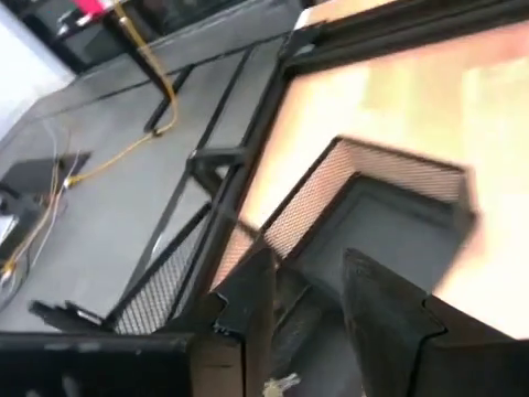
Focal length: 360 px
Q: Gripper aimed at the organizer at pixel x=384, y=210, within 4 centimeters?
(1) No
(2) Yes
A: 1
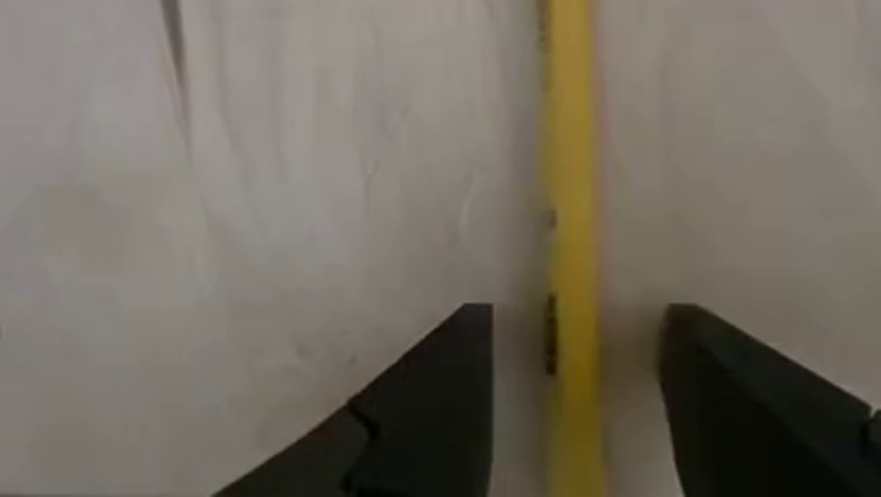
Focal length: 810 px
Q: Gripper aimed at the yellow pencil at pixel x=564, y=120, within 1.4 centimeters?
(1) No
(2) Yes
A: 1
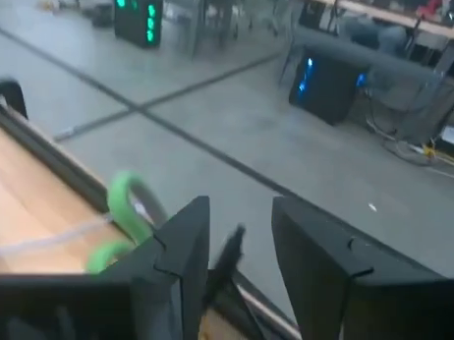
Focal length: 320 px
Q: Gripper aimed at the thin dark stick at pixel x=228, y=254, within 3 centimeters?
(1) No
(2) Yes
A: 1
